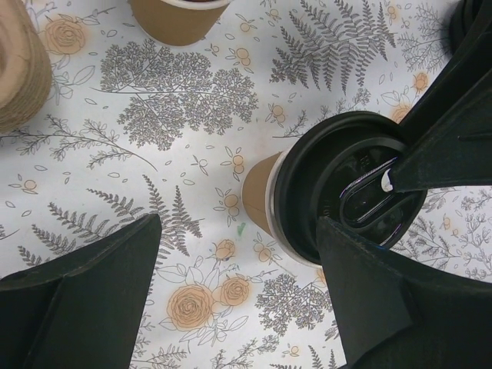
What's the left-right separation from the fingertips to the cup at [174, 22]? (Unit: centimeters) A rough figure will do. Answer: Left by 4 cm
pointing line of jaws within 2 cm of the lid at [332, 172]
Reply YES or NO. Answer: NO
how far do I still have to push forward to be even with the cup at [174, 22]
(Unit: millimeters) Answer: 123 mm
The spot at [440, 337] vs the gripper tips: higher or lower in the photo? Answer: Lower
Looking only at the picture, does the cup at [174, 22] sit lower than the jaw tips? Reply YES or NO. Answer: NO
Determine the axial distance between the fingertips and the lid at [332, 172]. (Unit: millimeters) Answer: 17 mm
